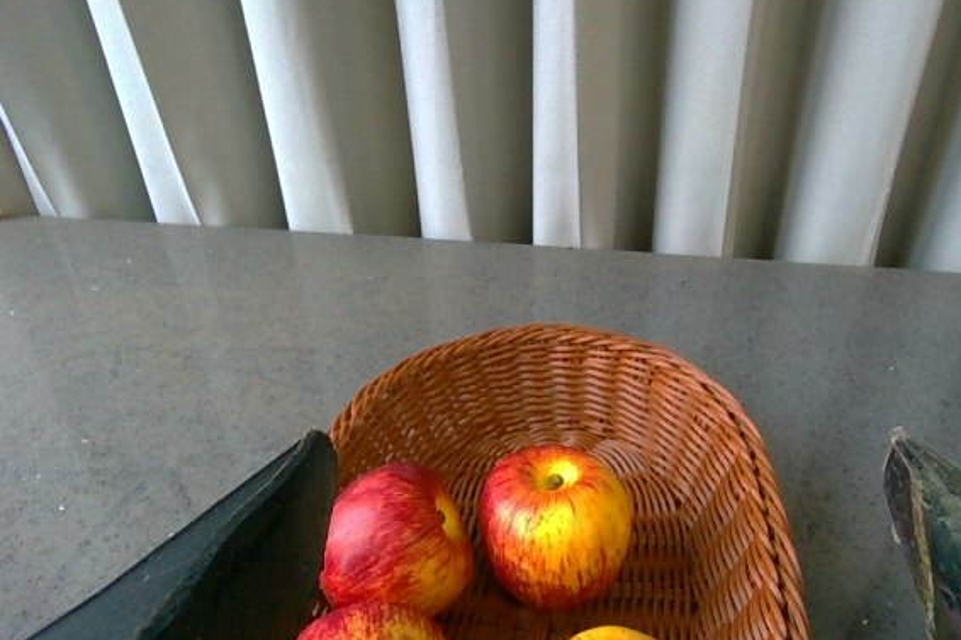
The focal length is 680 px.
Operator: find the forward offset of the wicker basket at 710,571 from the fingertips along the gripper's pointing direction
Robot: Something like 0.142 m.
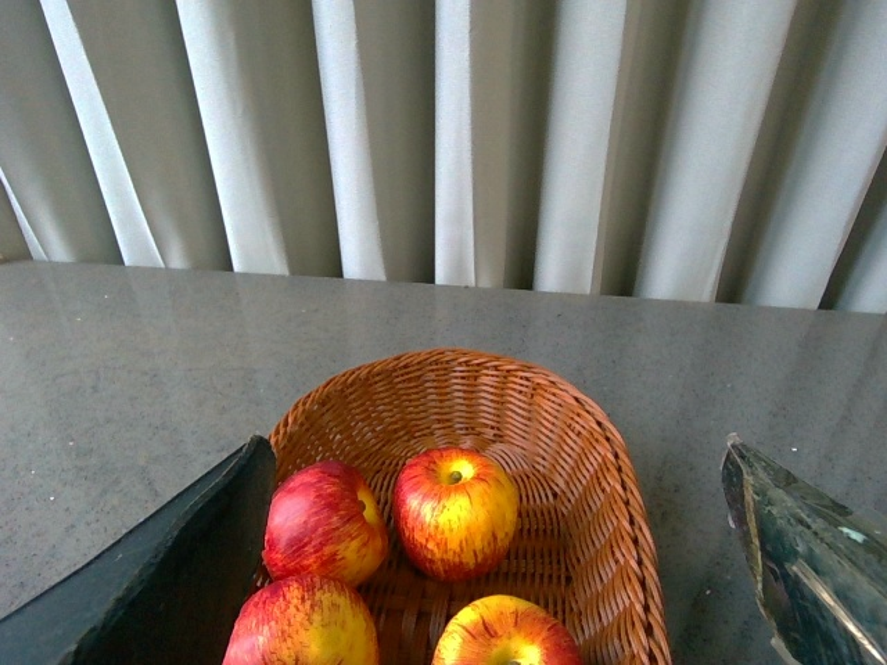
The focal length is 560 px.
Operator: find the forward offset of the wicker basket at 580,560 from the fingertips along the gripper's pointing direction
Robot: Something like 0.138 m.
